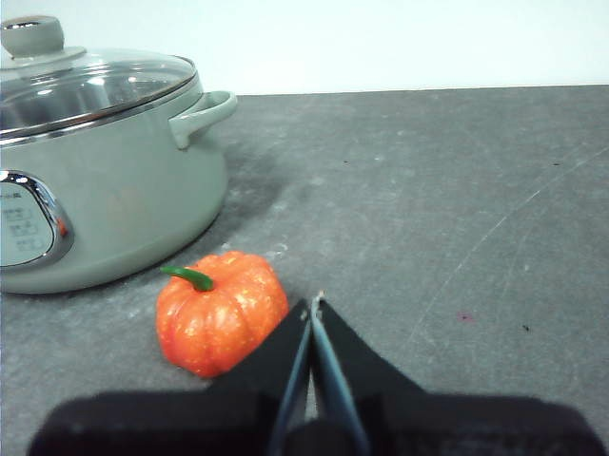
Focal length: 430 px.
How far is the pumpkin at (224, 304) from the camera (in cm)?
25.7
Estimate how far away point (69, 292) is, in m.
0.357
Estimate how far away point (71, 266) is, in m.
0.313
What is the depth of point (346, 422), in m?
0.082
